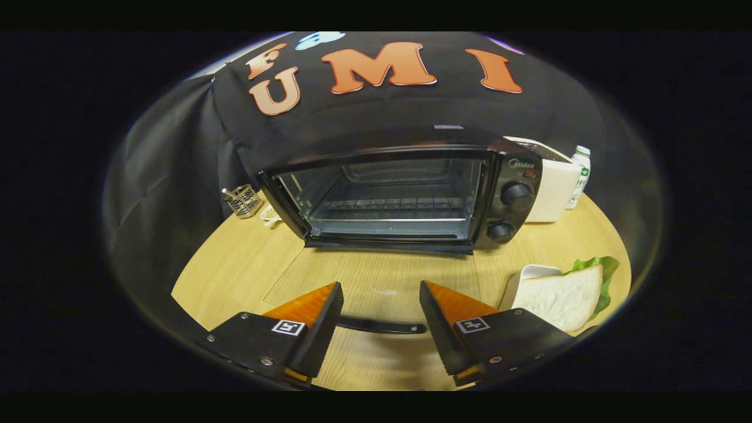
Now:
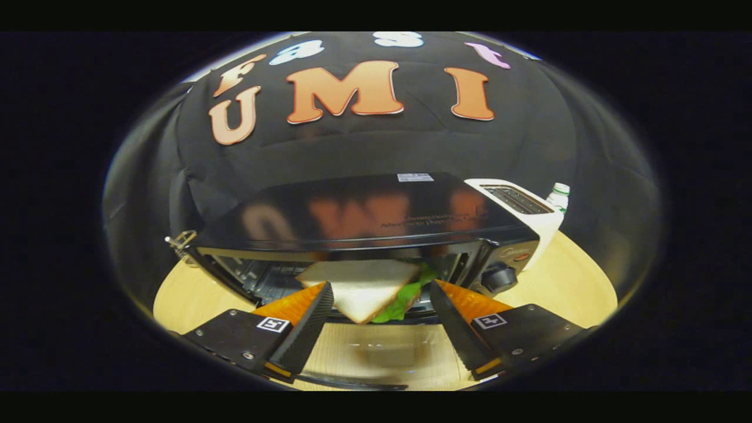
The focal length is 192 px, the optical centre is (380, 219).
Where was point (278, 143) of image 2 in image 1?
[325, 110]
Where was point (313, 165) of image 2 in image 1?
[359, 129]
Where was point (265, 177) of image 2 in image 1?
[314, 141]
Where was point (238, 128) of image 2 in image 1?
[284, 101]
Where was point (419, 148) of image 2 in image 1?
[455, 112]
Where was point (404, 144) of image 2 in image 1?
[441, 109]
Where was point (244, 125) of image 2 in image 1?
[289, 98]
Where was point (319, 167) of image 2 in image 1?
[365, 129]
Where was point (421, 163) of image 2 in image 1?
[458, 126]
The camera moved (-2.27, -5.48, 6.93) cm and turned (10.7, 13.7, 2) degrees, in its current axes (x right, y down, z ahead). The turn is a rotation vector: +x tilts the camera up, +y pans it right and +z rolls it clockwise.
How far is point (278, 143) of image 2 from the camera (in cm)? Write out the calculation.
In image 1: (325, 110)
Lens distortion: too large to triangulate
Estimated depth ≈ 57.8 cm
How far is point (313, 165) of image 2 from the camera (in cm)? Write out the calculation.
In image 1: (359, 129)
Lens distortion: too large to triangulate
Estimated depth ≈ 63.9 cm
